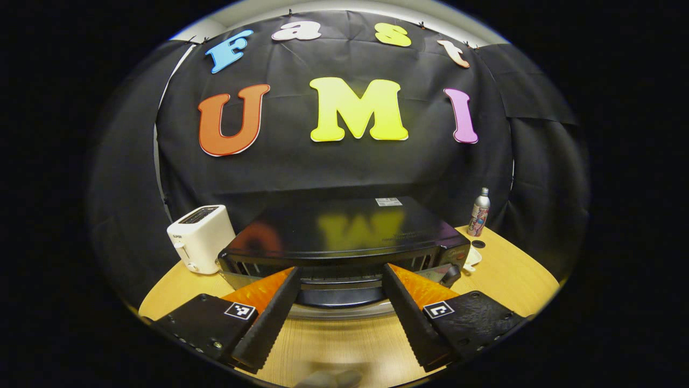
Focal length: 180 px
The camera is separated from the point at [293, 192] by 0.53 metres.
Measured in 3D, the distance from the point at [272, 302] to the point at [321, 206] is 0.25 metres.
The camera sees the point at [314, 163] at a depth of 0.52 metres.
